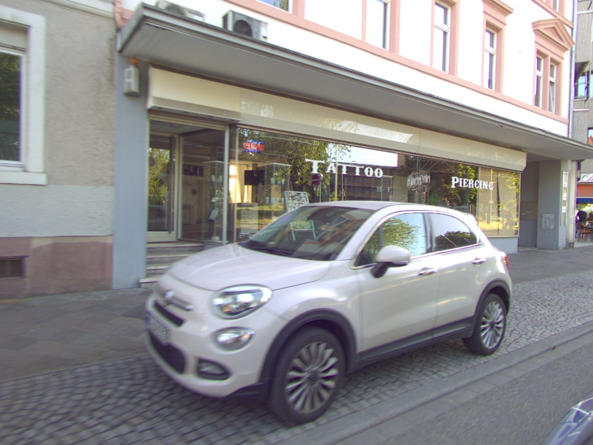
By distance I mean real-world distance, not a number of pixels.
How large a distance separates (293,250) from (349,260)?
4.56 ft

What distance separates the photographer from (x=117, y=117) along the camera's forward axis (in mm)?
5945

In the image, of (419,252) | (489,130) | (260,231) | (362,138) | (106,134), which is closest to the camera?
(419,252)

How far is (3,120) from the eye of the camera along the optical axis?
17.3ft

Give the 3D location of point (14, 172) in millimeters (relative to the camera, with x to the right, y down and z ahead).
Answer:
(-3921, -665, 5155)

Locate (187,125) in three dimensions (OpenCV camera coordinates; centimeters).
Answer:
(-219, -187, 766)

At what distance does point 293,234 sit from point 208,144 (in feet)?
36.7

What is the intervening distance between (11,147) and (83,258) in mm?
1835

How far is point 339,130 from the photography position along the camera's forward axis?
8578mm

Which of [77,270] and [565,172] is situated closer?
[77,270]

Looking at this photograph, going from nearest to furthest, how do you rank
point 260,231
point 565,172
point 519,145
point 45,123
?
point 260,231 → point 45,123 → point 519,145 → point 565,172

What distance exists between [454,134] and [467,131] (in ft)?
2.29

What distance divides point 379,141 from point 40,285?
7.52 meters

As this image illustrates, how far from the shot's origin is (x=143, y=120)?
6.18 meters

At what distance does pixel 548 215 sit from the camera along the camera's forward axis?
16701 millimetres

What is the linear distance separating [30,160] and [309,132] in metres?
5.12

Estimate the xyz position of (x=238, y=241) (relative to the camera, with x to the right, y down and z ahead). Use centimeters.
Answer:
(-62, 19, 408)

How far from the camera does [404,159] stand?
1762 cm

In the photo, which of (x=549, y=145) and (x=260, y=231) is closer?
(x=260, y=231)

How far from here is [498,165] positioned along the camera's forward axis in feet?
42.7

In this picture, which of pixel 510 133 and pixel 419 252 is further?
pixel 510 133

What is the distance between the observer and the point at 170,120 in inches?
260

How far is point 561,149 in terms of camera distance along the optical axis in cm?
1485
